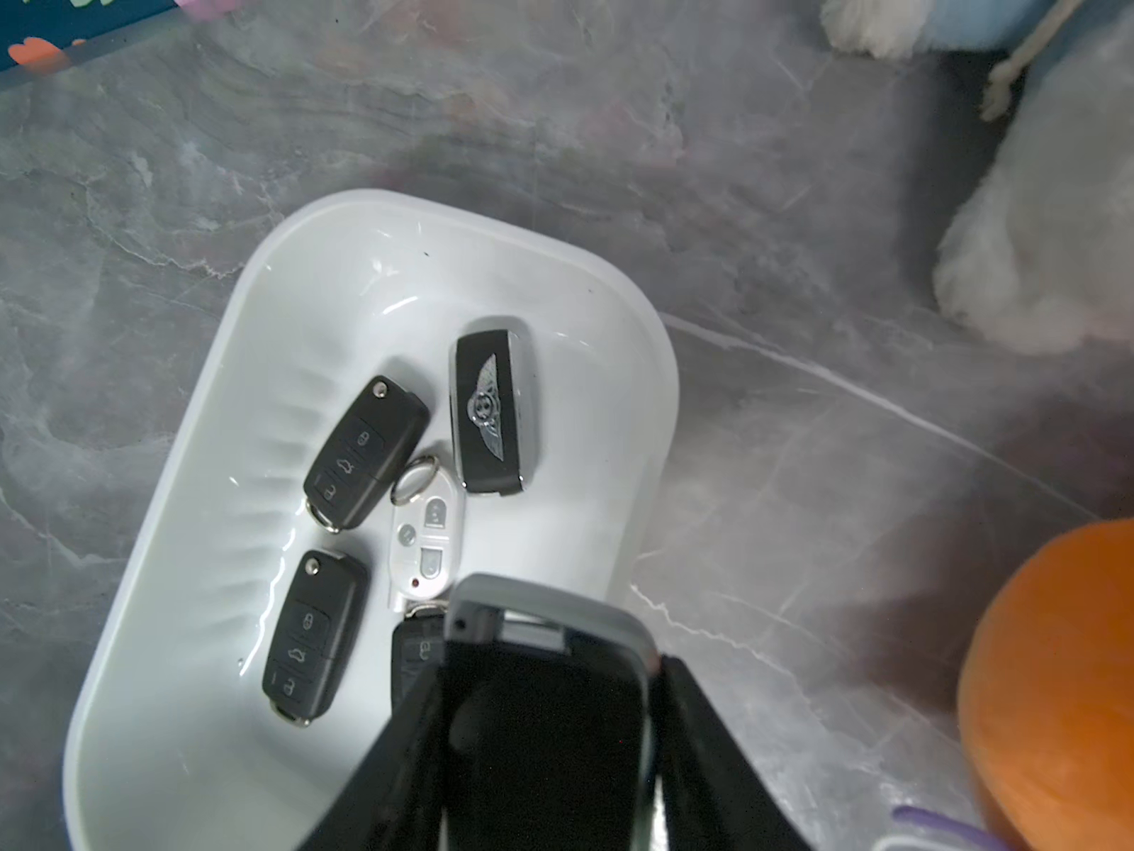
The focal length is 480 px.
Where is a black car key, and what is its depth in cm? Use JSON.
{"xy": [363, 456], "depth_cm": 20.6}
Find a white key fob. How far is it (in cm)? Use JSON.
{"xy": [429, 515], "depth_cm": 20.6}
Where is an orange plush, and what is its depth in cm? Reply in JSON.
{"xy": [1077, 701], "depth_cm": 11.7}
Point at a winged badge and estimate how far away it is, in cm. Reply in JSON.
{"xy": [482, 405], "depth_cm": 19.8}
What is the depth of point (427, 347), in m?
0.225
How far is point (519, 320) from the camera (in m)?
0.219
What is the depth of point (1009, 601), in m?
0.141
